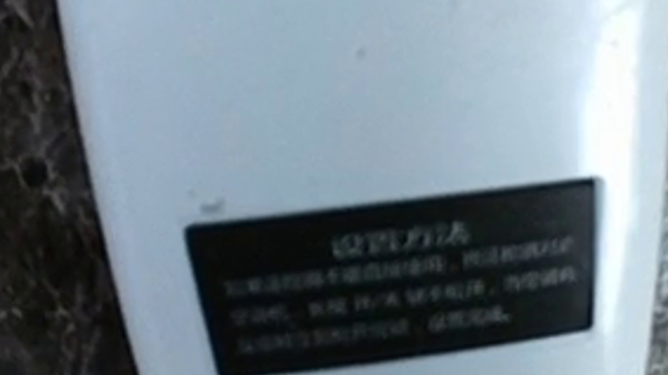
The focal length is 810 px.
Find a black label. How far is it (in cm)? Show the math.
Pixel: (468, 270)
Endpoints: (201, 304), (593, 258)
Size in pixels = sqrt((593 - 201)^2 + (304 - 258)^2) = 395 px
Real size ≈ 3.6 cm
Distance = focal length * real size / size in pixels = 810 * 3.6 / 395 = 7.4 cm
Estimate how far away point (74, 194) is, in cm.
8.7
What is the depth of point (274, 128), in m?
0.07
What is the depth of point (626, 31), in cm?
6.6
